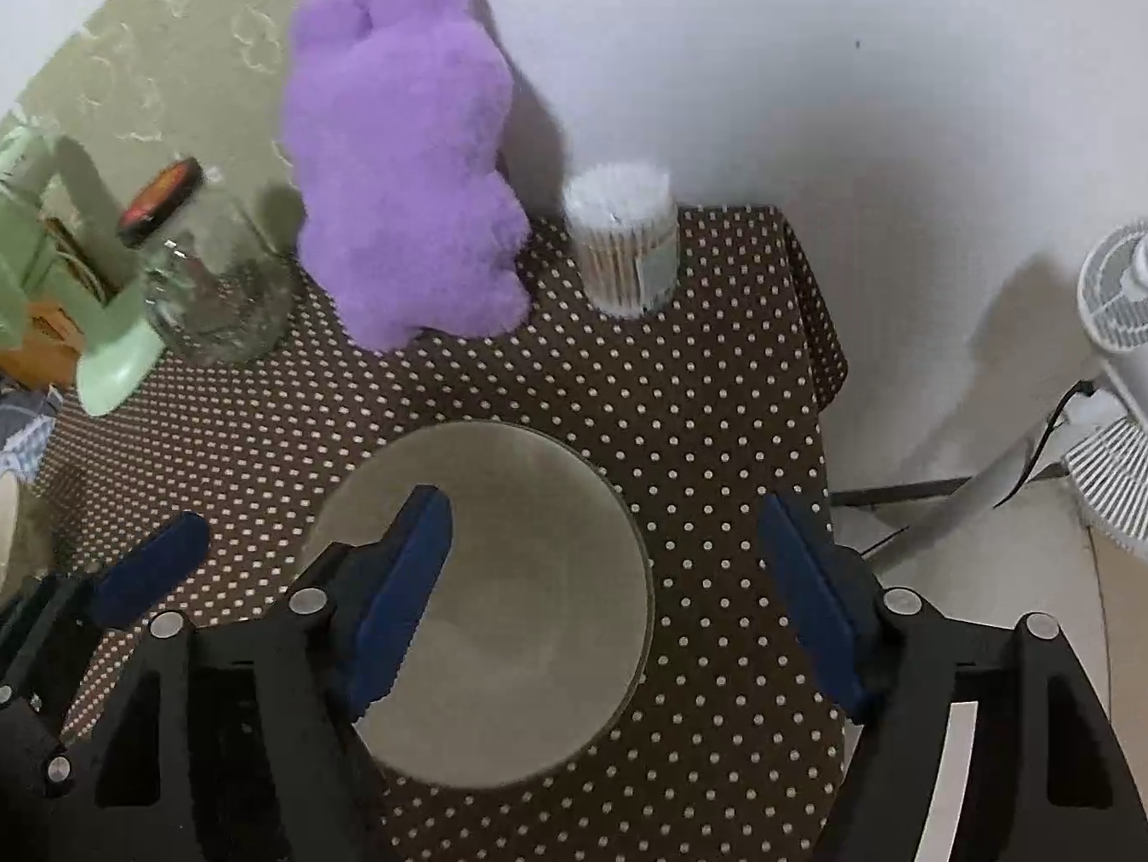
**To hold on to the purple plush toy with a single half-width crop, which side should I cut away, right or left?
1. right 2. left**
1

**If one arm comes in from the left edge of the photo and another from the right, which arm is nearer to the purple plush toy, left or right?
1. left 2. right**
1

